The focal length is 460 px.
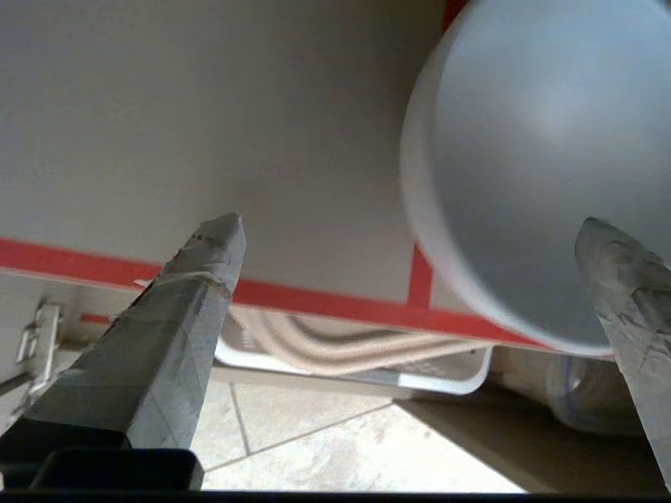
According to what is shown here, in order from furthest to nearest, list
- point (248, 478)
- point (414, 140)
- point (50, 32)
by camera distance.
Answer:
point (248, 478), point (50, 32), point (414, 140)

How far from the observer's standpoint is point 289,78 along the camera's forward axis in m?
0.163

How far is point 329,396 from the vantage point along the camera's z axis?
0.656 metres

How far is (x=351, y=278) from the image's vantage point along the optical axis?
16.7 cm

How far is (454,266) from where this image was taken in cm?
11.6

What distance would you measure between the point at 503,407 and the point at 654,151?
1.579ft

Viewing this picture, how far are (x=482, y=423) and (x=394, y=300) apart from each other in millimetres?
393

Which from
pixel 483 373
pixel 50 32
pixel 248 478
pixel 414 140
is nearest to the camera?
pixel 414 140

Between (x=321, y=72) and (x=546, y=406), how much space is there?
0.447 meters

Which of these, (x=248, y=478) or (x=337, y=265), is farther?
(x=248, y=478)

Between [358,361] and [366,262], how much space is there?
0.380 ft

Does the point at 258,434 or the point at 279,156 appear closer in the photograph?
the point at 279,156

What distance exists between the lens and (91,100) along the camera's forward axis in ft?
0.482

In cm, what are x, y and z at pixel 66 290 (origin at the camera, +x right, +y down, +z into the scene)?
(-26.3, 3.9, 46.8)

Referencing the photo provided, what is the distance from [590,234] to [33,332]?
1.476ft

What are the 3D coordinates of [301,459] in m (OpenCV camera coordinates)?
(-0.046, 0.293, 0.638)

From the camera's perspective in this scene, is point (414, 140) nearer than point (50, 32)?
Yes

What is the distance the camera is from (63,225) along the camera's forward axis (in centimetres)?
14.5

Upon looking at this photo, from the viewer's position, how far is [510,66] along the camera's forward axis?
149mm

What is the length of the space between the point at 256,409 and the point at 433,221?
1.889 feet

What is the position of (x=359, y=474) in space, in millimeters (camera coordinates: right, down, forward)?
(36, 326, 656)

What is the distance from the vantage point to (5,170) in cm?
14.1

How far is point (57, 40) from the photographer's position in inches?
5.70
